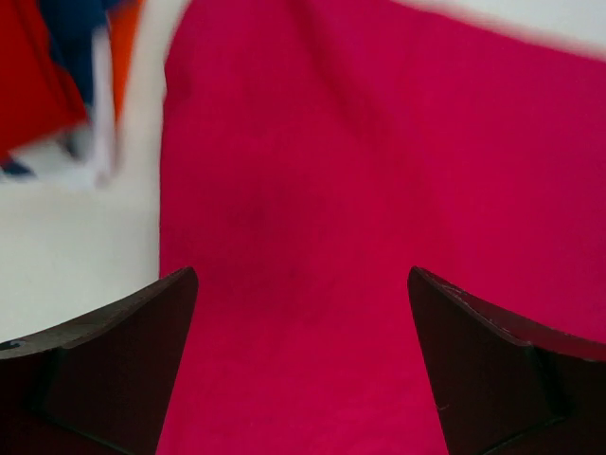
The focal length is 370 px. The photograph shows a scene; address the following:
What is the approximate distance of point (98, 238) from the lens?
283 mm

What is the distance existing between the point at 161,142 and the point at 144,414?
0.769 feet

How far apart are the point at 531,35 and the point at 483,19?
44mm

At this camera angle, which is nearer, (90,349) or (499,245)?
(90,349)

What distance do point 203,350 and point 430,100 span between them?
270mm

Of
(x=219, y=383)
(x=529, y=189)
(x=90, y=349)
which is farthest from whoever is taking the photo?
(x=529, y=189)

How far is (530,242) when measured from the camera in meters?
0.30

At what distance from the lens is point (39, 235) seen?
28.1cm

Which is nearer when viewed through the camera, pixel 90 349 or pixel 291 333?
pixel 90 349

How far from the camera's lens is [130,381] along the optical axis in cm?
9.4

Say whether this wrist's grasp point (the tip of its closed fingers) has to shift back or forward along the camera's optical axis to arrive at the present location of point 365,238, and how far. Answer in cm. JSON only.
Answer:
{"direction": "forward", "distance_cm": 14.5}

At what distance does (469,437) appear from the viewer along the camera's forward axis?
0.311ft

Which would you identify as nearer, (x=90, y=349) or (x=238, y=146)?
(x=90, y=349)

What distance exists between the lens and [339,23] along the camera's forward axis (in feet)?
1.00

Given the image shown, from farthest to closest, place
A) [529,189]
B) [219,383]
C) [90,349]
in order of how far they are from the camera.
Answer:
[529,189], [219,383], [90,349]

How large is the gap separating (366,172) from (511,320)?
22.0 cm

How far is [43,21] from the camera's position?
0.19 meters

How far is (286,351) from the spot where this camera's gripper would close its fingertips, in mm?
155

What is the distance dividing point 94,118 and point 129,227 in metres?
0.09

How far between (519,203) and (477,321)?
0.26 meters

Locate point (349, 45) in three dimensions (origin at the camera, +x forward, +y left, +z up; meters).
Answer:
(0.303, -0.037, 0.154)

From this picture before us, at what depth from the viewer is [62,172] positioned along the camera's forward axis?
24.7 centimetres

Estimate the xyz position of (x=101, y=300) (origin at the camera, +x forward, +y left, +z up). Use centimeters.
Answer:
(28.0, 15.4, -5.0)

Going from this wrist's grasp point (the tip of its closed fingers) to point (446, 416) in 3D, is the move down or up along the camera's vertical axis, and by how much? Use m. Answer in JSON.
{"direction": "down", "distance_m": 0.037}

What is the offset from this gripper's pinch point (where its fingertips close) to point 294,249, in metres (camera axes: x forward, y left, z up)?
(0.141, 0.006, 0.004)

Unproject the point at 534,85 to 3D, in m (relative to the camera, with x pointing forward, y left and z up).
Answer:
(0.312, -0.195, 0.125)

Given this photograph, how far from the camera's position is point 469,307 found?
99mm
